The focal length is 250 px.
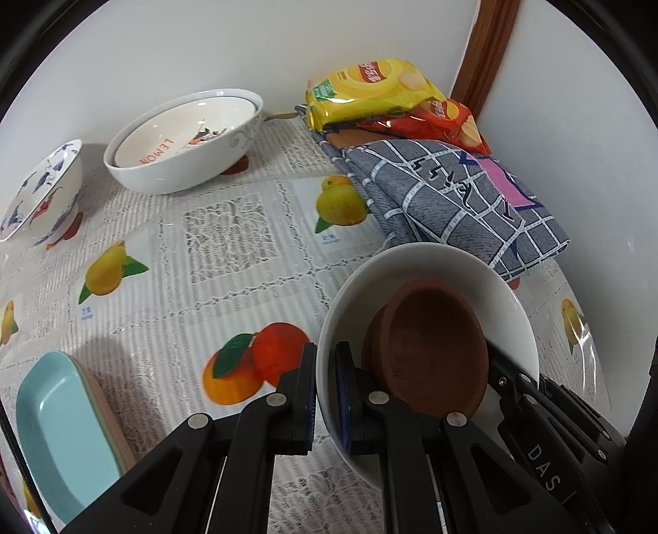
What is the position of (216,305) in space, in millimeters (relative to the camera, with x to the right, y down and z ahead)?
(-82, 15, 180)

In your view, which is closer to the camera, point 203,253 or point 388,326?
point 388,326

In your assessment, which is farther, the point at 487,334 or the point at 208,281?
the point at 208,281

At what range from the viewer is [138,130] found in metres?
0.213

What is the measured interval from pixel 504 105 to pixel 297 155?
0.452 m

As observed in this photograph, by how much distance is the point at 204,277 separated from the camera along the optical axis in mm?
190

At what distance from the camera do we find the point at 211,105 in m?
0.253

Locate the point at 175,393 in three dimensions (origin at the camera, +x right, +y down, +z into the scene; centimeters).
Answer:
(-10.7, 7.7, 14.5)

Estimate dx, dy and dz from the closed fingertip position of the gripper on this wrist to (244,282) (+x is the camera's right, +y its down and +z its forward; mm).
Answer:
(-63, -37, 61)

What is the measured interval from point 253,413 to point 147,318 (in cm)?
15.6

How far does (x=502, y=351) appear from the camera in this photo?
11.4cm

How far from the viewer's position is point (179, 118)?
24.8 centimetres

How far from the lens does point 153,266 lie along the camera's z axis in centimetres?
18.7

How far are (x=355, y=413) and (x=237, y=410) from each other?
0.110 meters

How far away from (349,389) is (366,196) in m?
0.200

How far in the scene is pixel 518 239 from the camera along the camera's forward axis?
0.228 metres

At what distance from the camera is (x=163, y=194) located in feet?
0.761

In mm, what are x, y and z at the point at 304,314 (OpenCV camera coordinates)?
(-15, 22, 185)

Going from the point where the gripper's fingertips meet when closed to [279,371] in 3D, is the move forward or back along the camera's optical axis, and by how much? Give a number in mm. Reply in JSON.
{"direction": "forward", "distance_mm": 33}

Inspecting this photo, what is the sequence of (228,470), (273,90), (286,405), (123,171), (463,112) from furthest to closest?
1. (273,90)
2. (463,112)
3. (123,171)
4. (286,405)
5. (228,470)

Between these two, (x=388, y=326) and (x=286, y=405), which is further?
(x=388, y=326)

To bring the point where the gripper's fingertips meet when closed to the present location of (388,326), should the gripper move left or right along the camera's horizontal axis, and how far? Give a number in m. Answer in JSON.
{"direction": "right", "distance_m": 0.025}

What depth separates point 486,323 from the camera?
0.129 m

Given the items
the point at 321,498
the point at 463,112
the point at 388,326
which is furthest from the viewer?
the point at 463,112

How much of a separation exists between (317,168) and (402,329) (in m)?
0.222

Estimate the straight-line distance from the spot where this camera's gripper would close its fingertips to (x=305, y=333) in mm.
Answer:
50

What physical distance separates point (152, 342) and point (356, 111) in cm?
33.1
